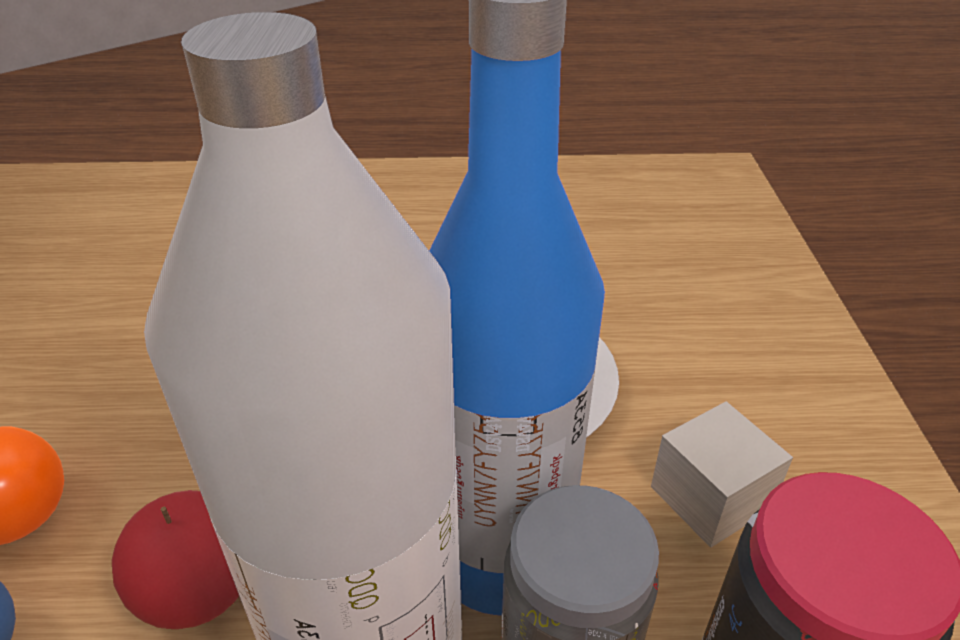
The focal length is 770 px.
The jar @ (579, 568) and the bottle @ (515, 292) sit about 10.9 centimetres from each other.
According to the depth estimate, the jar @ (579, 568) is 29.3 centimetres from the camera.
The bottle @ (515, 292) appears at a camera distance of 27.4 centimetres.
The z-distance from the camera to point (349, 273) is 19.4 centimetres.
